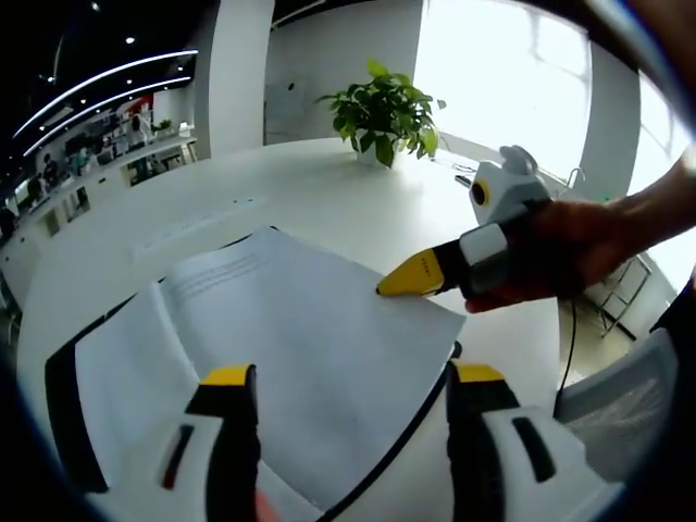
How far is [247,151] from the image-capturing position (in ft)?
2.768

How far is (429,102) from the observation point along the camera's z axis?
57.5cm

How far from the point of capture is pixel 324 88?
89.16 inches

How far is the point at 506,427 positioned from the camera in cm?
4.6

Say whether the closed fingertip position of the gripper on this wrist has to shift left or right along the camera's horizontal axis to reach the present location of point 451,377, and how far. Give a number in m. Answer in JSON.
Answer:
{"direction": "right", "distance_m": 0.042}

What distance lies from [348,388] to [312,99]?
319.3cm

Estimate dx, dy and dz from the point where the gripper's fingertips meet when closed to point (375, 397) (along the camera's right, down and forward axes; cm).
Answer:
(1.5, 4.5, 3.5)

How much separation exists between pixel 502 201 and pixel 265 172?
0.603 m

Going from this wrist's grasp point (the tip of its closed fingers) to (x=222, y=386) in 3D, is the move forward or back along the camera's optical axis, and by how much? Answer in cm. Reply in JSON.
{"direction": "back", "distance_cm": 4.2}

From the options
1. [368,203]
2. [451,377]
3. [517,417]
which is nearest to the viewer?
[517,417]

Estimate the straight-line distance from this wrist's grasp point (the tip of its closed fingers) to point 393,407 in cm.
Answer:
6.6

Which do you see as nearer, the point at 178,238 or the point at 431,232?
the point at 178,238

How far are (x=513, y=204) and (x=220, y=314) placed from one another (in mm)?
290

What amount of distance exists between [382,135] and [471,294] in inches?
22.93

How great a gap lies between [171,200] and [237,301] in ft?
1.419

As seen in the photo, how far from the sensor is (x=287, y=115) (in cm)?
267.6

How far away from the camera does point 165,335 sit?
16.3 cm

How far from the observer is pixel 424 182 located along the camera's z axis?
65.9 centimetres

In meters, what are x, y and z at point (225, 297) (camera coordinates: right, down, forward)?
(-0.133, 0.039, 0.215)

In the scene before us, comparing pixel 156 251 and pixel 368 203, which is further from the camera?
pixel 368 203

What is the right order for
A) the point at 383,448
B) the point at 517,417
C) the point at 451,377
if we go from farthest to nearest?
the point at 383,448 > the point at 451,377 > the point at 517,417

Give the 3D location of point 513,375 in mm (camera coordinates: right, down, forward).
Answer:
(174, 123, 176)

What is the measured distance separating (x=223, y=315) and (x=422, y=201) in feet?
1.562

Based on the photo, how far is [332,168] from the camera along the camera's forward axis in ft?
2.189

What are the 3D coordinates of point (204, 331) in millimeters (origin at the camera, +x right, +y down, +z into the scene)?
(-138, 66, 178)

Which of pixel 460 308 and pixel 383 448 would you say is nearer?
pixel 383 448

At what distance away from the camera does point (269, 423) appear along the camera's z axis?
127mm
